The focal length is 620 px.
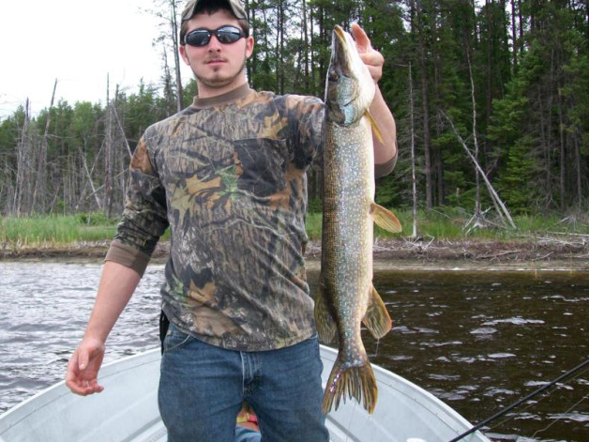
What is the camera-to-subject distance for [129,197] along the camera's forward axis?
9.34 feet

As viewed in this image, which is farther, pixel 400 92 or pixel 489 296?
pixel 400 92

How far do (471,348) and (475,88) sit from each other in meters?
33.0

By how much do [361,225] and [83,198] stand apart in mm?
50556

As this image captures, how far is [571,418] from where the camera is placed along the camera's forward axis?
6557 mm

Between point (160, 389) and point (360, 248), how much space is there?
99cm

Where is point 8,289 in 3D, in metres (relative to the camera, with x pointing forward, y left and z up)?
(15.52, 7.31, -1.75)

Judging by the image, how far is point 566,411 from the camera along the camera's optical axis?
6.76 m

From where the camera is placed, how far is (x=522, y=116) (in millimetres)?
33164

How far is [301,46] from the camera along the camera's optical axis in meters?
40.6

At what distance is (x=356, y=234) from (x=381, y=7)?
3286 centimetres

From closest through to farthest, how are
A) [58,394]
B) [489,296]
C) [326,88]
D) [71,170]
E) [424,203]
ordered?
[326,88] → [58,394] → [489,296] → [424,203] → [71,170]

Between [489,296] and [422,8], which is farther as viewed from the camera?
[422,8]

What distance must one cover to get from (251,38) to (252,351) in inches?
55.3

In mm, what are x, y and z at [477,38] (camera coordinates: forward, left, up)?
(41956, -12371, 12293)

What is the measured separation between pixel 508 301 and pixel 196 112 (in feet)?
38.7

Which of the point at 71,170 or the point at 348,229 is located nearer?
the point at 348,229

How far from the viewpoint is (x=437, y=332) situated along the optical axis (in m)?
10.3

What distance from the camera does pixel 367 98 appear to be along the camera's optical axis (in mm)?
2371

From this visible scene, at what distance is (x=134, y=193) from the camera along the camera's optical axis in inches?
111

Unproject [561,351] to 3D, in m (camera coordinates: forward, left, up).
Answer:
(8.96, -3.81, -1.86)

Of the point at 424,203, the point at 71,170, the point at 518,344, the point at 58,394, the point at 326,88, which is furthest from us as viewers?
the point at 71,170

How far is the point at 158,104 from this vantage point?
175 ft
